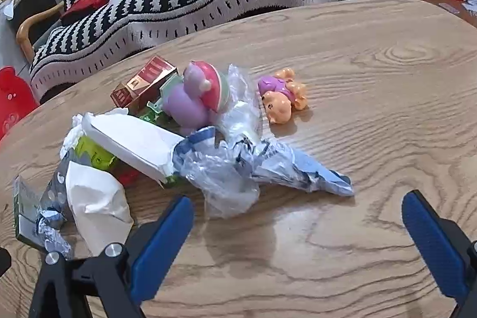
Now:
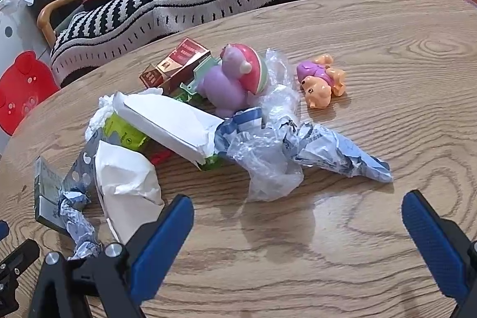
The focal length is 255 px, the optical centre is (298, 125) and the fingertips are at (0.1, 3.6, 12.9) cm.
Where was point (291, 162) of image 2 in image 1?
[246, 180]
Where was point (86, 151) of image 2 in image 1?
[60, 171]
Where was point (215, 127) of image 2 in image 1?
[174, 146]
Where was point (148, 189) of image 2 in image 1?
[117, 208]
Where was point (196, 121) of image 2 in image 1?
[160, 141]
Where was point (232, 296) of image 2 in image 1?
[200, 310]
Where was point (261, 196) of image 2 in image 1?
[218, 214]
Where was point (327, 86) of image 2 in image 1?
[287, 100]
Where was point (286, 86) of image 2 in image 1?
[246, 102]
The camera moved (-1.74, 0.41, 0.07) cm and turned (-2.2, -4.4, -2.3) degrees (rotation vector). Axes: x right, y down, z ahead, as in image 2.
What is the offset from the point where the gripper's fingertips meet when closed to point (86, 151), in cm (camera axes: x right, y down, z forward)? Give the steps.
Match in image 1: (60, 171)
Lens distortion: too large to triangulate
Depth by eye: about 17.9 cm
Right of the camera: about -20.1 cm
Down from the camera: about 2.5 cm
From the fingertips = (right, down, depth) - fingertips = (-20.1, 2.5, 17.9) - (0.1, 3.6, 12.9) = (-20.2, -1.1, 5.0) cm
Would closing now pinch that exact spot? no
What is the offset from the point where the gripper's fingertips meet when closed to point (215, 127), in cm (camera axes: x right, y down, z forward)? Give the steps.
Match in image 1: (174, 146)
Lens distortion: too large to triangulate
Depth by eye: about 18.9 cm
Right of the camera: about -6.4 cm
Down from the camera: about 0.1 cm
From the fingertips = (right, down, depth) - fingertips = (-6.4, 0.1, 18.9) - (0.1, 3.6, 12.9) = (-6.5, -3.5, 6.0) cm
Would closing now pinch that exact spot? no
